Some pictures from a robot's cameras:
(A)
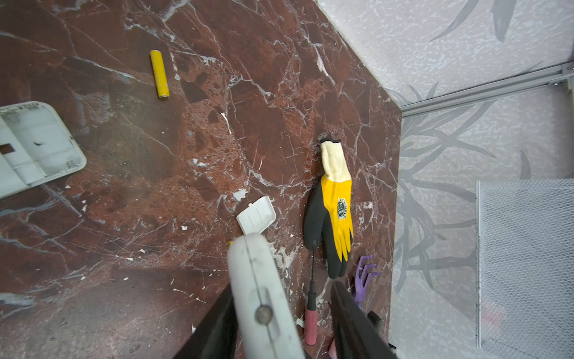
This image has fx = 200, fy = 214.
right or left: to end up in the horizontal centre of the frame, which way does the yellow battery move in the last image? Right
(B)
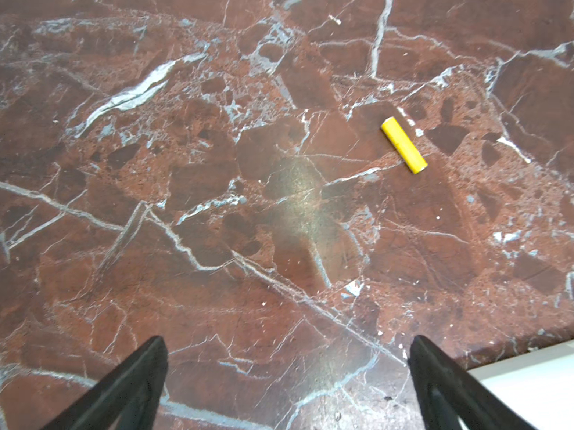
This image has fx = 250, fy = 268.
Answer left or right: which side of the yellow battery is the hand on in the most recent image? Left
